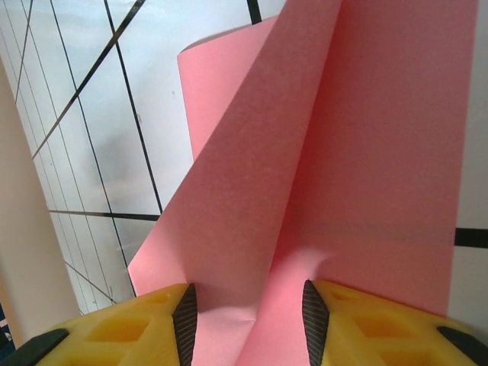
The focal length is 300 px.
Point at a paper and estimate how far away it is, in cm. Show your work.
Position in the image: (368, 200)
Edges: (191, 169), (456, 194)
Size in the image = √((456 − 191)² + (194 − 169)²) = 266 px
Physical size ≈ 6.3 cm
Depth = focal length × physical size / size in the image = 300 × 6.3 / 266 = 7.1 cm
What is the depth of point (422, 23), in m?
0.06
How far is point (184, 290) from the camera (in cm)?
8.2
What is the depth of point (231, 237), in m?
0.09
